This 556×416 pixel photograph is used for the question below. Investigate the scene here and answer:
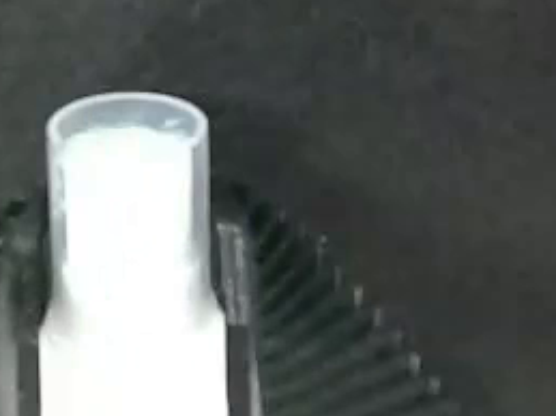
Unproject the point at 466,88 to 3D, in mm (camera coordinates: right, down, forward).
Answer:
(25, -16, 130)

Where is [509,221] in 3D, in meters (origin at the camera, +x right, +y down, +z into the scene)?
(0.033, 0.002, 0.141)

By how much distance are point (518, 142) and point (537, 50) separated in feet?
0.046

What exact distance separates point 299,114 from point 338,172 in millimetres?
11

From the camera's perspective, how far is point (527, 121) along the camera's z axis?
13.3 centimetres

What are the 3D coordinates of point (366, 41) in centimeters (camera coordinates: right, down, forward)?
(1.1, -2.2, 12.5)

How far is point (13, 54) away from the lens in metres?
0.121

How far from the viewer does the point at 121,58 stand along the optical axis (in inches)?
4.84

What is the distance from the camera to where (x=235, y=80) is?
0.126 meters

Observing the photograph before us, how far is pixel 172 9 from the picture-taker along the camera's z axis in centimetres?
12.0

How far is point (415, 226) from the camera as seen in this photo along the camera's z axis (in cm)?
14.0

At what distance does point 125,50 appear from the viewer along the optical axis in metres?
0.122

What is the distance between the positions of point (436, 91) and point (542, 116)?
0.015m

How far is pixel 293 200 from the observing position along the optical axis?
0.451ft

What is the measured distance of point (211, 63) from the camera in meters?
0.125
